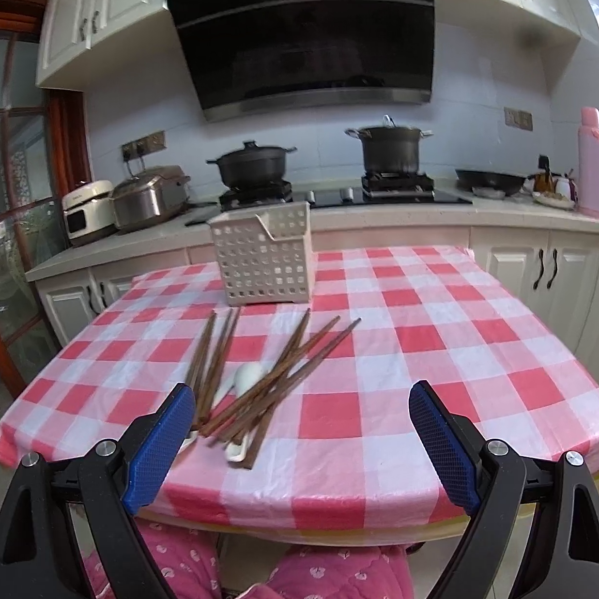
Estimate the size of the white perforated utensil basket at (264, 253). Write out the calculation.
True size ≈ 14.8 cm
Edge pixels: (217, 262), (311, 251)
Apparent size = √((311 - 217)² + (262 - 251)²) = 95 px
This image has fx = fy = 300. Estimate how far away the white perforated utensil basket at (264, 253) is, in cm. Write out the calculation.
Depth = focal length · true size / apparent size = 300 · 14.8 / 95 = 46.7 cm
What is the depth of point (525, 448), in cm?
18.3
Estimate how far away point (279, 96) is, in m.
0.920
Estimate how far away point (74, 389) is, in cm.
32.4
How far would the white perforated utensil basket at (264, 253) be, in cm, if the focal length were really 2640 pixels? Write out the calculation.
Depth = focal length · true size / apparent size = 2640 · 14.8 / 95 = 411.3 cm
